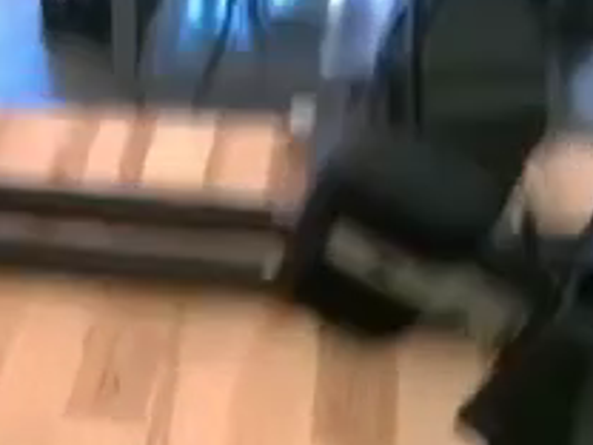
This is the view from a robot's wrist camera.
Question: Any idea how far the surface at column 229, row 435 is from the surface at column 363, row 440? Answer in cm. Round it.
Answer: Approximately 7 centimeters.

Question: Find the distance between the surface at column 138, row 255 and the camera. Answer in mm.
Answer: Approximately 608 millimeters.

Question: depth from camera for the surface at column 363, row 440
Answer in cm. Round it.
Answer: Approximately 52 centimeters.

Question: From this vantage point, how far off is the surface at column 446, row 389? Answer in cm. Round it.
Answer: Approximately 56 centimeters.

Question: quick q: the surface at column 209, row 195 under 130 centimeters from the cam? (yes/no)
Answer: Yes.

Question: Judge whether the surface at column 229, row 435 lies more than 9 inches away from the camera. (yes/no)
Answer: Yes.

